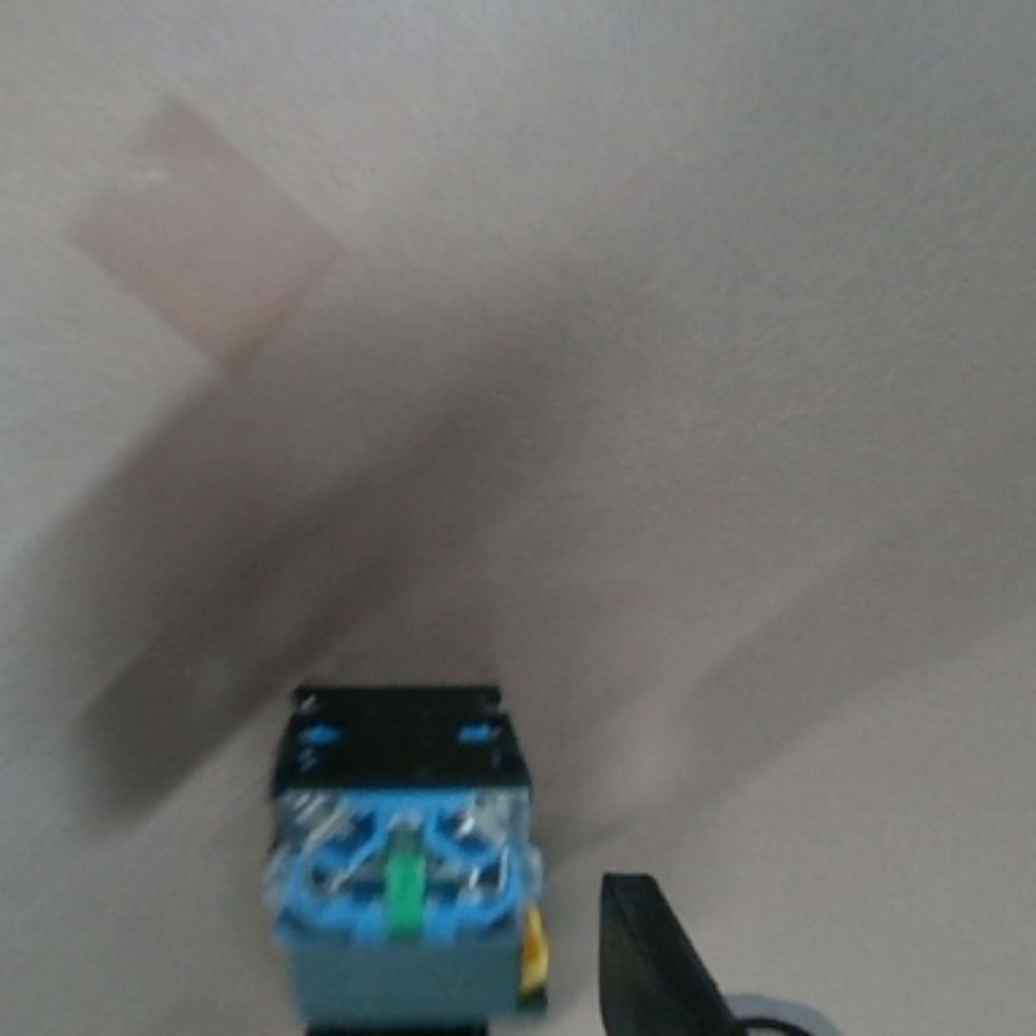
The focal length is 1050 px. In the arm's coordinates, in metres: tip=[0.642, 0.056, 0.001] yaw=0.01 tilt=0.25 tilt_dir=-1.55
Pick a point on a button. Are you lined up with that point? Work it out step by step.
Button: at (405, 888)
Spot straight below the gripper: (297, 902)
Error right in the picture ≈ 0.016 m
Error up in the picture ≈ 0.019 m
Picture right, in the arm's axes = (cos(yaw), sin(yaw)) = (cos(0.01), sin(0.01)) = (1.000, 0.010)
Picture up, in the arm's axes = (-sin(yaw), cos(yaw)) = (-0.010, 1.000)
Move = error right × picture right + error up × picture up = 0.016 × (1.000, 0.010) + 0.019 × (-0.010, 1.000) = (0.016, 0.019) m
Target = tip + move = (0.642, 0.056) + (0.016, 0.019) = (0.658, 0.075) m
Distance to move = √(0.016² + 0.019²) = 0.025 m
Lined up (within 0.02 m)? 0.025 ≥ 0.02, so no
